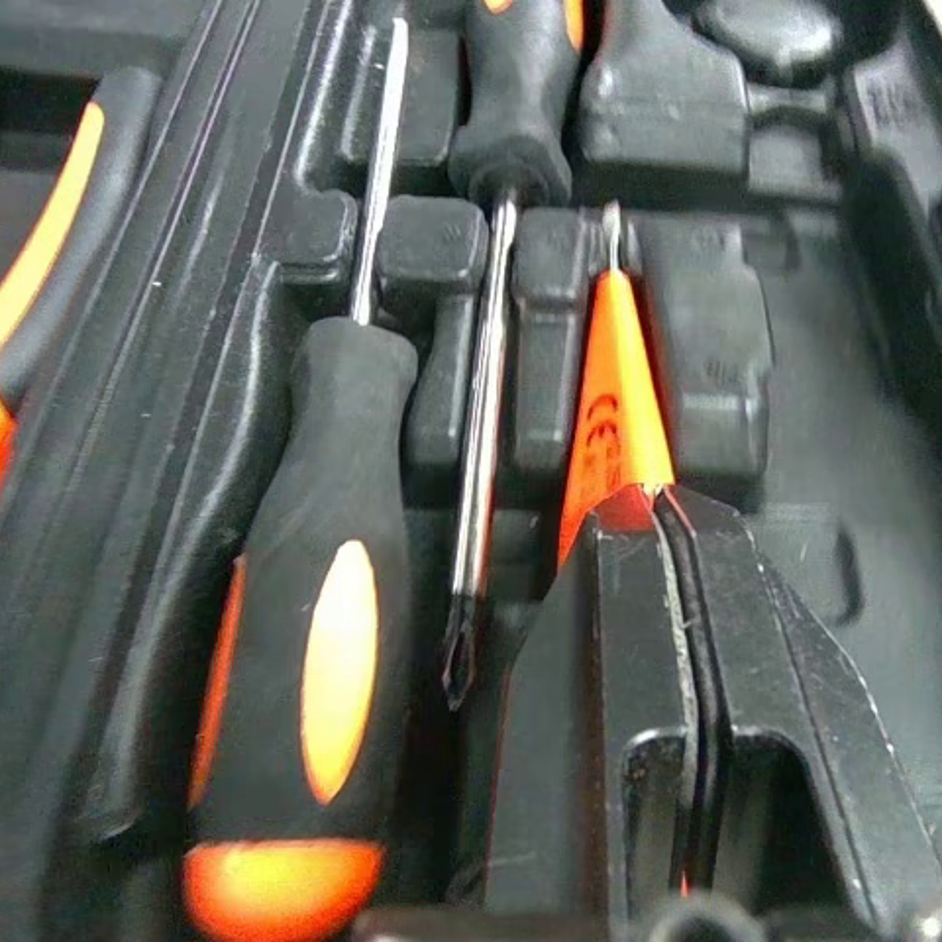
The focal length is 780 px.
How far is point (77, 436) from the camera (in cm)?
9.7
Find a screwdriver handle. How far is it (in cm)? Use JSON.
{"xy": [523, 40], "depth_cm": 15.5}
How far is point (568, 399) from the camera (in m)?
0.118
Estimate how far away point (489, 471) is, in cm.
11.4
